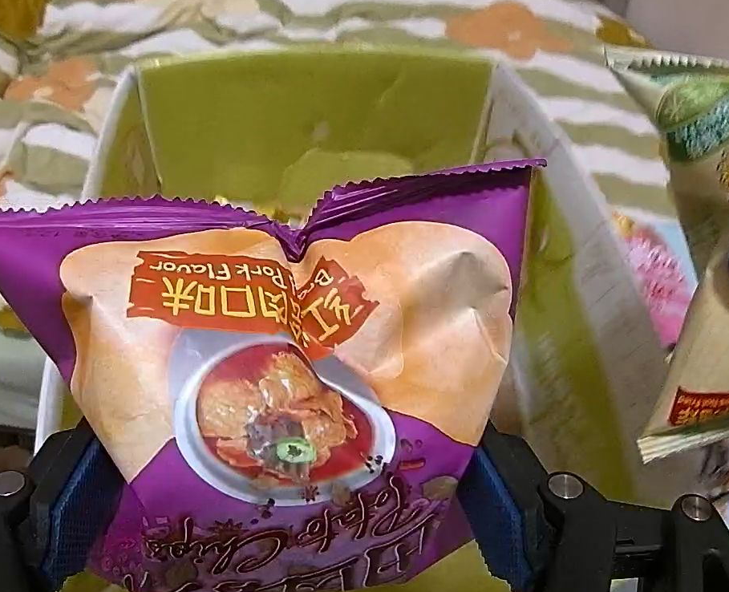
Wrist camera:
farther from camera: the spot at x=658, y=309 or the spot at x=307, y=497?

the spot at x=658, y=309

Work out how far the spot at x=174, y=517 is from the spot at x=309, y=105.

26.4 centimetres

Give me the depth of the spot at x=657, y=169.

70.3 centimetres

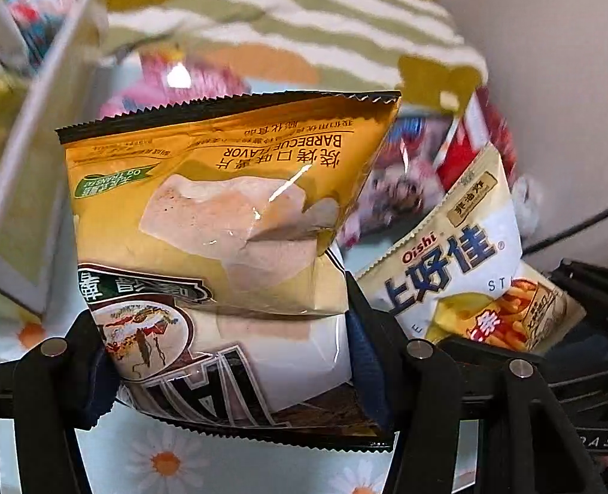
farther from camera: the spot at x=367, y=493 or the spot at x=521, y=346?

the spot at x=367, y=493

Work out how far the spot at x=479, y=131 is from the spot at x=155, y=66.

27.3 centimetres

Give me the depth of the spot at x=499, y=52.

86.4 centimetres

